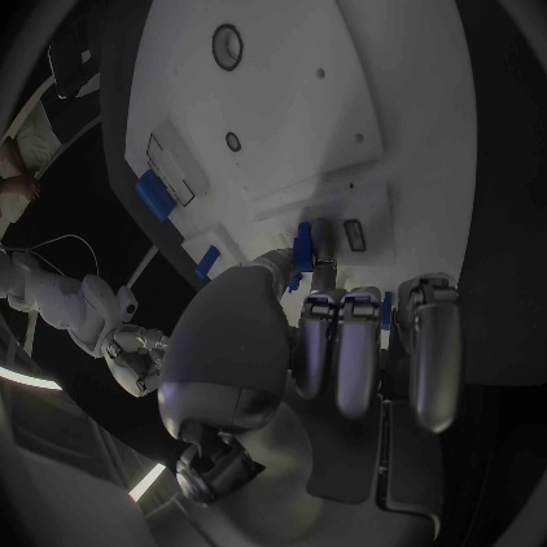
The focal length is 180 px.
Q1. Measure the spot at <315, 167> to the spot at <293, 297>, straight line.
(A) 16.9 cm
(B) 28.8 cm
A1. (A) 16.9 cm

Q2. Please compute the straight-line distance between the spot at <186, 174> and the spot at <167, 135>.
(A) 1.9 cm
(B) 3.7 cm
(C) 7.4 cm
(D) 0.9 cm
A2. (B) 3.7 cm

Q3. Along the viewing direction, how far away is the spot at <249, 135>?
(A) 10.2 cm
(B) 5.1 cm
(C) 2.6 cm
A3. (A) 10.2 cm

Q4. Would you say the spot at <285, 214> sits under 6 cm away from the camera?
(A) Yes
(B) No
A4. (B) No

